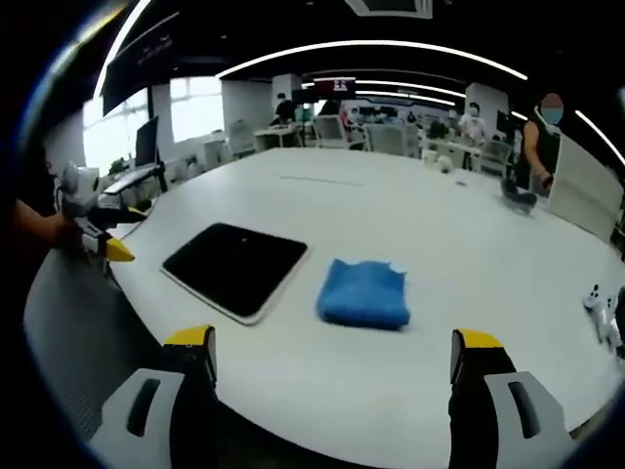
Let me know the depth of the blue cleaning cloth. Reply in plain English.
The camera is separated from the blue cleaning cloth by 0.223 meters.
What gripper opening do I need for the blue cleaning cloth? Reply in plain English.
The blue cleaning cloth has a width of 0.097 meters.
